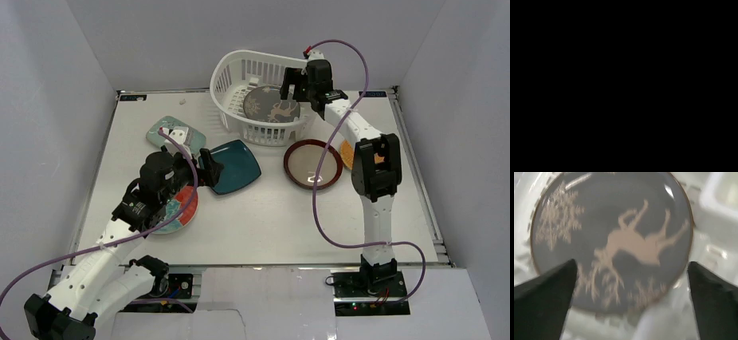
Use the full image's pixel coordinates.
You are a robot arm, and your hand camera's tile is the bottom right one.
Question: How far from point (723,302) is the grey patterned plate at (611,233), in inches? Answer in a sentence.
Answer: The actual distance between the grey patterned plate at (611,233) and point (723,302) is close to 8.7 in.

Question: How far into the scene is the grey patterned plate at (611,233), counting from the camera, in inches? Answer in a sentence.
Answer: In this image, the depth of the grey patterned plate at (611,233) is roughly 11.6 in.

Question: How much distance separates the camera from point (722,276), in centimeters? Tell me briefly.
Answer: Point (722,276) is at a depth of 28.3 cm.

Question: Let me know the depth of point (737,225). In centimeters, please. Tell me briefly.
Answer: Point (737,225) has a depth from the camera of 20.6 cm.

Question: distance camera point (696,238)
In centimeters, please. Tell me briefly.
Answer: The camera is separated from point (696,238) by 27.9 cm.

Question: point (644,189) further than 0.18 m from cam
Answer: Yes

